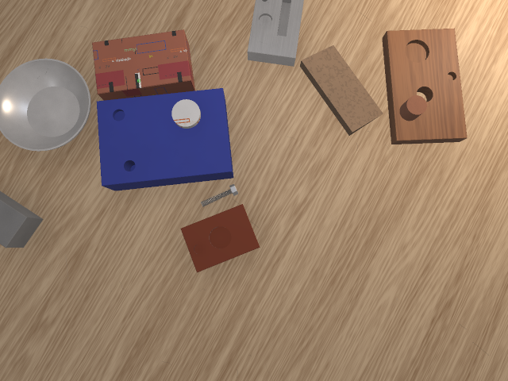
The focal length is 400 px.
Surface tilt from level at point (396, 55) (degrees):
0
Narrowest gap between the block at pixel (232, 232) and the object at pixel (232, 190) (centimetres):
1.7
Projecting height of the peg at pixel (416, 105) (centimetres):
2.4
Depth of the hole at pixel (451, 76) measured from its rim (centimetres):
0.9
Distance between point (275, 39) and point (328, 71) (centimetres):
8.0
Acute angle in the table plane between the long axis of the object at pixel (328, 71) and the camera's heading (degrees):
33
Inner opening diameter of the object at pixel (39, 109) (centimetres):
11.5
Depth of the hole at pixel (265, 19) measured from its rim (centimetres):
0.4
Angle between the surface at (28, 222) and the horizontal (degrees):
89
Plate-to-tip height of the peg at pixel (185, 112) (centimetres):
0.8
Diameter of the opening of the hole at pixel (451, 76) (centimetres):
1.1
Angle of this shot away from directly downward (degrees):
8
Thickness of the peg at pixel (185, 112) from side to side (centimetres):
3.3
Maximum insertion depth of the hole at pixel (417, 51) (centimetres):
0.9
